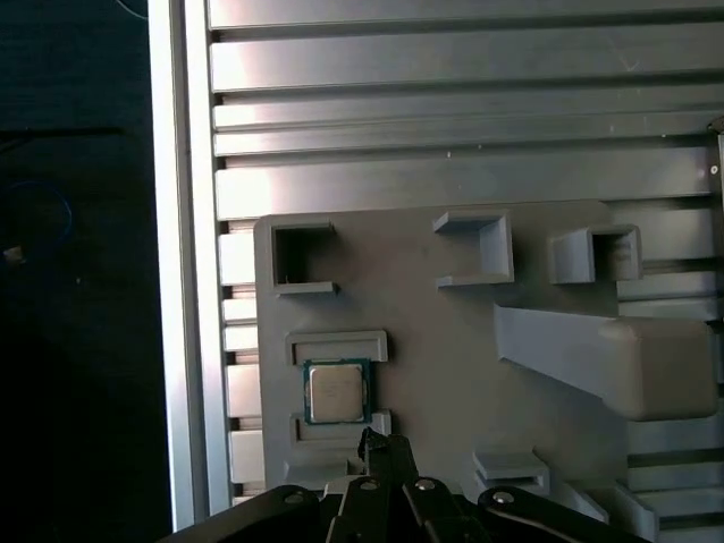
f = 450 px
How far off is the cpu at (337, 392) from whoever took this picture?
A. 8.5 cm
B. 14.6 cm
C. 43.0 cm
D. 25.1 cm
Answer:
D. 25.1 cm
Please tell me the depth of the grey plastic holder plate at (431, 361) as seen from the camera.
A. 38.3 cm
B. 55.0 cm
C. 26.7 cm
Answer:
C. 26.7 cm
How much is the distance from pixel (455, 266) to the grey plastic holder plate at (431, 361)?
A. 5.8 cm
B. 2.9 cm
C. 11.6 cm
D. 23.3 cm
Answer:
A. 5.8 cm
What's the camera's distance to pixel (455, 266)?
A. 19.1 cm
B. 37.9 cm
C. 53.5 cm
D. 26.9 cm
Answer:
D. 26.9 cm
